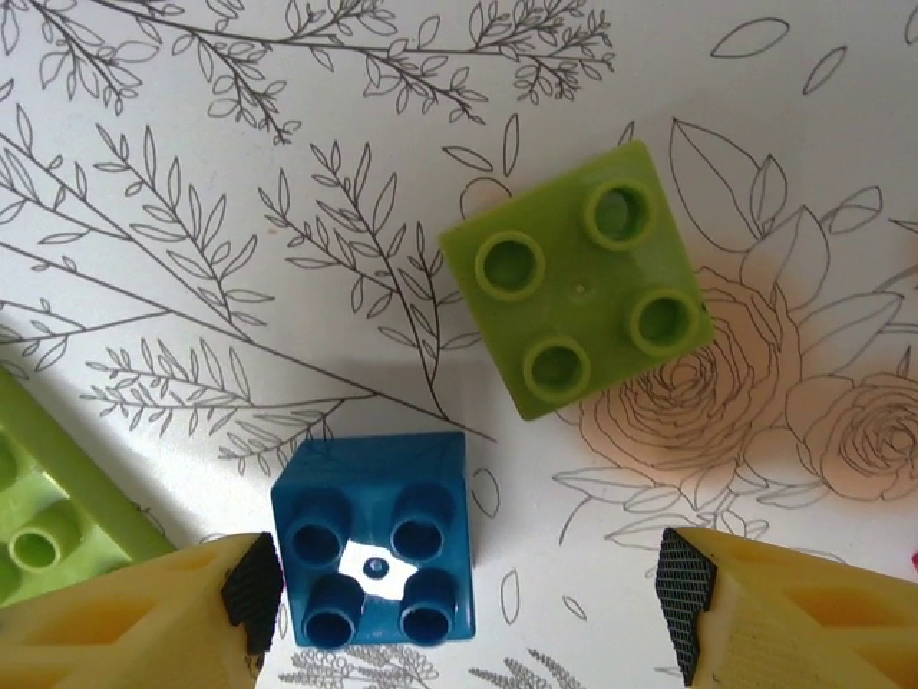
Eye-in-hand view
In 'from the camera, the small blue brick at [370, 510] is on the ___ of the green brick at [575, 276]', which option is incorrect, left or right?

right

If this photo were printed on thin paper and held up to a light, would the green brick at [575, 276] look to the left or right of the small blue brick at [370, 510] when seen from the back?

left

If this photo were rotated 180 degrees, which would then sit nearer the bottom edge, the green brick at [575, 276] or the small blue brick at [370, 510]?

the green brick

